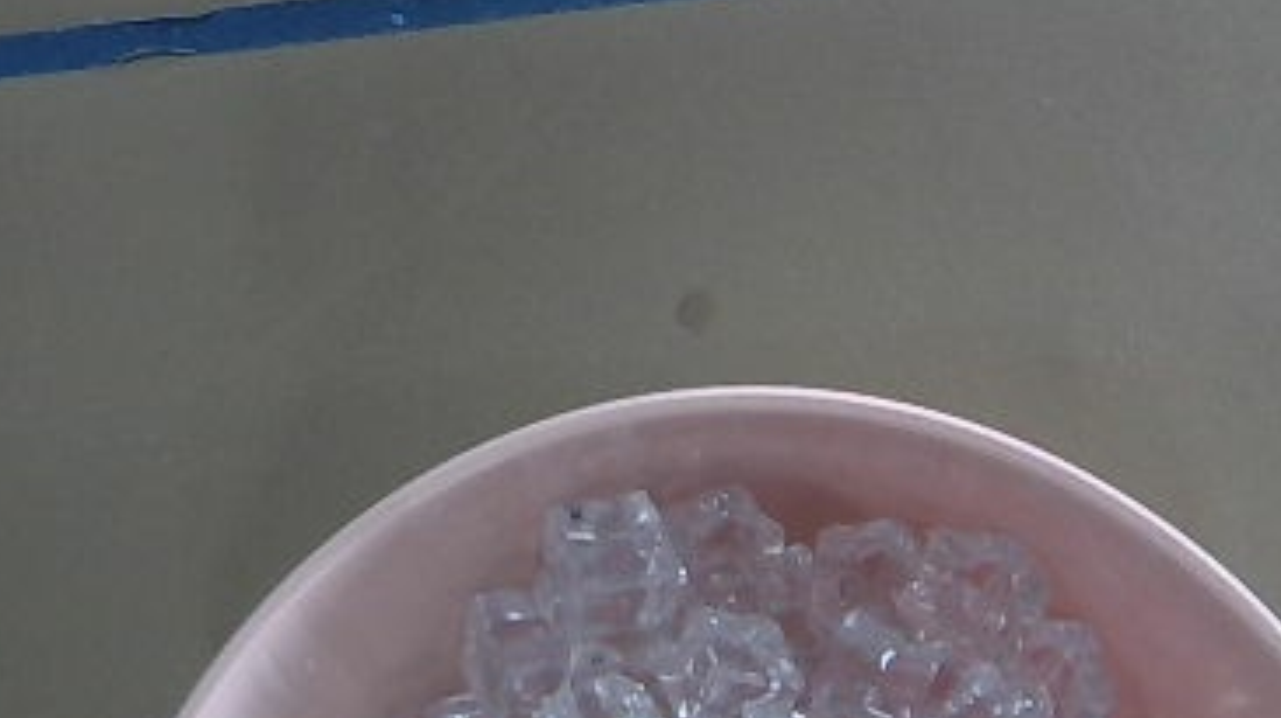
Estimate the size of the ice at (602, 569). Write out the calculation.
True size ≈ 2.5 cm
Opposite edges: (544, 580), (678, 556)
Apparent size = √((678 - 544)² + (580 - 556)²) = 136 px
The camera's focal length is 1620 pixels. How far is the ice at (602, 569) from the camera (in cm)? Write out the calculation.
Depth = focal length · true size / apparent size = 1620 · 2.5 / 136 = 29.8 cm
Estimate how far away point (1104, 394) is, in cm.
33.3
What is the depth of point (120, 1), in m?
0.362
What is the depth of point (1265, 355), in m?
0.331
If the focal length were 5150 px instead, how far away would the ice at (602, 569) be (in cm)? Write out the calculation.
Depth = focal length · true size / apparent size = 5150 · 2.5 / 136 = 94.7 cm
